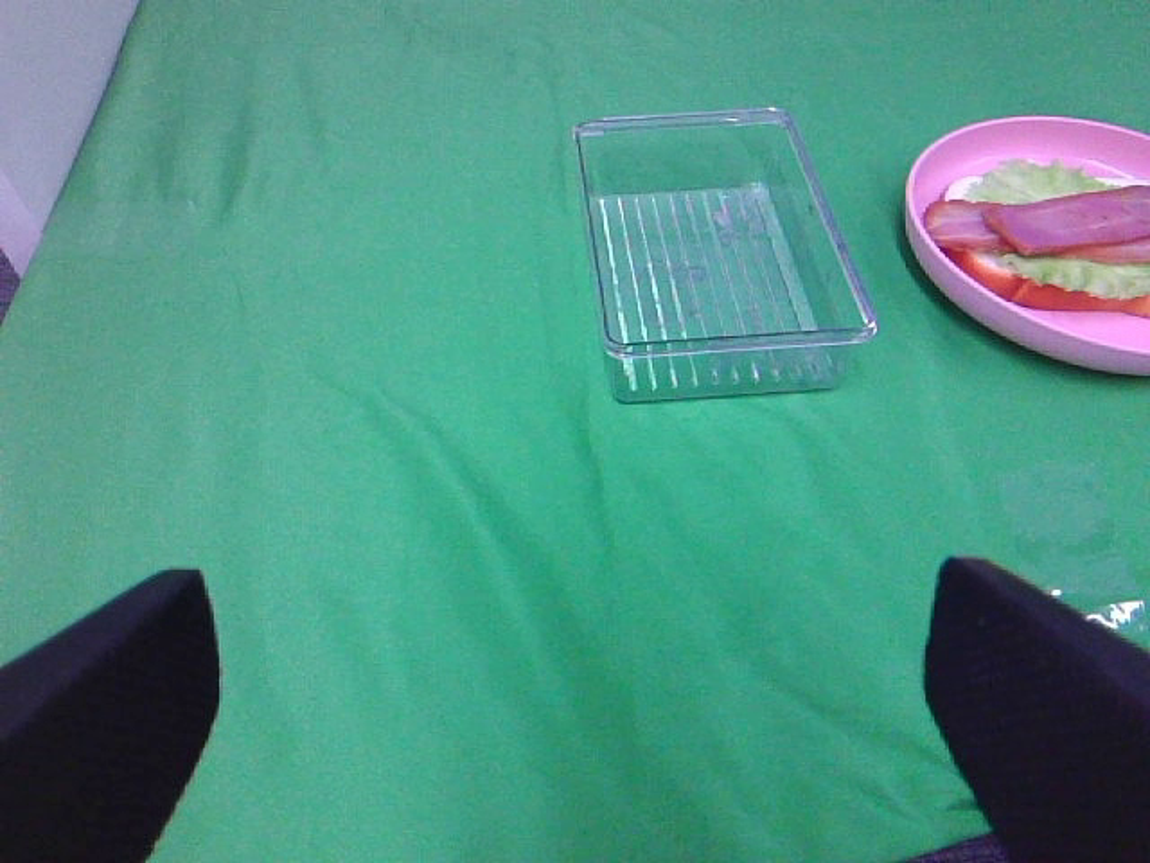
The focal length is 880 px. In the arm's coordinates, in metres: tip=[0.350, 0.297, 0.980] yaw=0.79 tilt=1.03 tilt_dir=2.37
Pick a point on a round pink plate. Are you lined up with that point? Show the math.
Round pink plate: pixel (1091, 340)
Where the gripper would land if lowered vertically: below the image
Offset right in the image ≈ 0.263 m
Offset up in the image ≈ 0.248 m
Image right, in the arm's axes = (cos(yaw), sin(yaw)) = (cos(0.79), sin(0.79)) = (0.704, 0.710)
Image up, in the arm's axes = (-sin(yaw), cos(yaw)) = (-0.710, 0.704)
Move = offset right * image right + offset up * image up = 0.263 * (0.704, 0.710) + 0.248 * (-0.710, 0.704) = (0.009, 0.361) m
New position = tip + move = (0.350, 0.297) + (0.009, 0.361) = (0.359, 0.658) m
Distance to move = sqrt(0.009^2 + 0.361^2) = 0.361 m
Lined up (within 0.02 m)? 0.361 >= 0.02, so no
